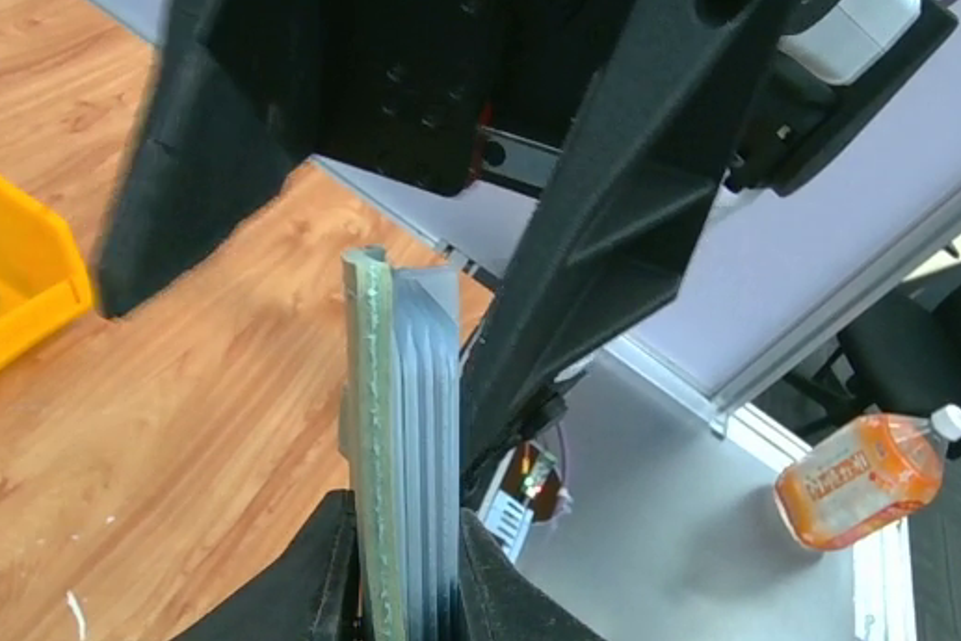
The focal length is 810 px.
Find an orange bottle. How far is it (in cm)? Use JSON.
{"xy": [867, 480], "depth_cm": 80.2}
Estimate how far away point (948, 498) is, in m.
2.775
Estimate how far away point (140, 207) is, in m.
0.134
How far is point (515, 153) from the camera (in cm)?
18.6
